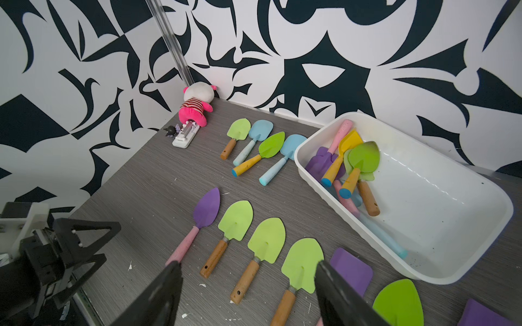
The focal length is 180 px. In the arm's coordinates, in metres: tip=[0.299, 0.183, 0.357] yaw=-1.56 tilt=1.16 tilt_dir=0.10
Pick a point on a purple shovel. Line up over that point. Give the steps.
Purple shovel: pixel (356, 272)
Going straight down, the gripper lands at: (287, 309)
Error right in the image ~ 0.136 m
Error up in the image ~ 0.052 m
Image right, in the arm's axes = (cos(yaw), sin(yaw)) = (cos(-1.56), sin(-1.56)) = (0.011, -1.000)
Image up, in the arm's axes = (-sin(yaw), cos(yaw)) = (1.000, 0.011)
Move = error right * image right + error up * image up = 0.136 * (0.011, -1.000) + 0.052 * (1.000, 0.011) = (0.053, -0.135) m
New position = tip + move = (0.299, 0.183) + (0.053, -0.135) = (0.352, 0.048) m
Length of the move = sqrt(0.053**2 + (-0.135)**2) = 0.145 m
Lined up before the move (within 0.02 m)? 0.145 >= 0.02, so no
